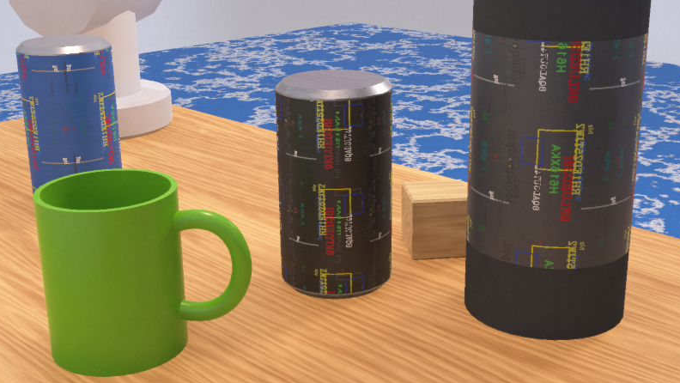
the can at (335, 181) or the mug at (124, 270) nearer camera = the mug
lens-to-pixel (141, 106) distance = 87.3 cm
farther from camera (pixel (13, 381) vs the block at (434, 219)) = the block at (434, 219)
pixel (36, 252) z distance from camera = 60.6 cm
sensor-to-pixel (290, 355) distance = 46.8 cm
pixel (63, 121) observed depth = 64.9 cm
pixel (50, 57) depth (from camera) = 63.5 cm
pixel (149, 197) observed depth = 48.7 cm
